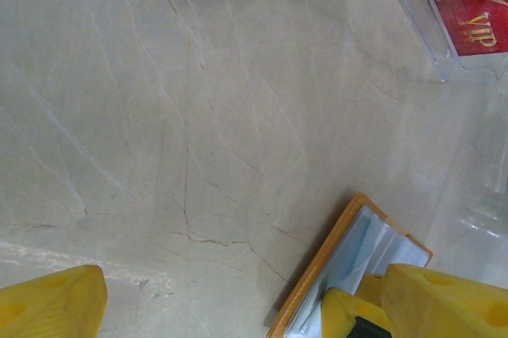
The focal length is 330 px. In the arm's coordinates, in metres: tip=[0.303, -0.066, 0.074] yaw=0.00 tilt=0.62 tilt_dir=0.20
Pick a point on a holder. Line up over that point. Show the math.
Holder: at (347, 248)
Going straight down, the gripper lands at: (162, 204)
Error right in the image: about 0.115 m
Error up in the image: about -0.062 m
Image right, in the arm's axes = (cos(yaw), sin(yaw)) = (cos(0.00), sin(0.00)) = (1.000, 0.000)
Image up, in the arm's axes = (-sin(yaw), cos(yaw)) = (0.000, 1.000)
Move = error right * image right + error up * image up = 0.115 * (1.000, 0.000) + (-0.062) * (0.000, 1.000) = (0.115, -0.062) m
New position = tip + move = (0.303, -0.066) + (0.115, -0.062) = (0.418, -0.128) m
Distance to move = sqrt(0.115^2 + (-0.062)^2) = 0.131 m
Lined up already (within 0.02 m)? 0.131 >= 0.02, so no
